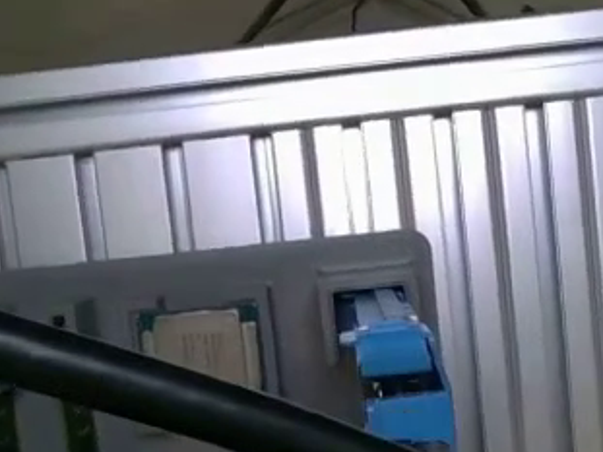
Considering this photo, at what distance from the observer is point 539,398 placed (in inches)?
13.03

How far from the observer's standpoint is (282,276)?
0.33 metres

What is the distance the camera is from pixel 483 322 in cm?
33.2

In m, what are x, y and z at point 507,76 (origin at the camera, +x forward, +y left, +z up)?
(0.332, -0.090, 0.065)

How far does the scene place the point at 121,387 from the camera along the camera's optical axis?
0.08 meters

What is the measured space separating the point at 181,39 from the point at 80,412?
942mm

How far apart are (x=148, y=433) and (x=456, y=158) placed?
0.597 feet

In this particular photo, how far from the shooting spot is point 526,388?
1.087 ft

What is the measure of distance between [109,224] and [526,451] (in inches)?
8.35

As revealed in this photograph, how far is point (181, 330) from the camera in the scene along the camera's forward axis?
1.052 ft

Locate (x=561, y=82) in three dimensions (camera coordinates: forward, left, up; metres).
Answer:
(0.330, -0.114, 0.063)

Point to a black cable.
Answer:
(123,385)

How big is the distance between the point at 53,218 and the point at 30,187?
1.7 centimetres

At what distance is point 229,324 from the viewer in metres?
0.32

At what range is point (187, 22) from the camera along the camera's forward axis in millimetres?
1193
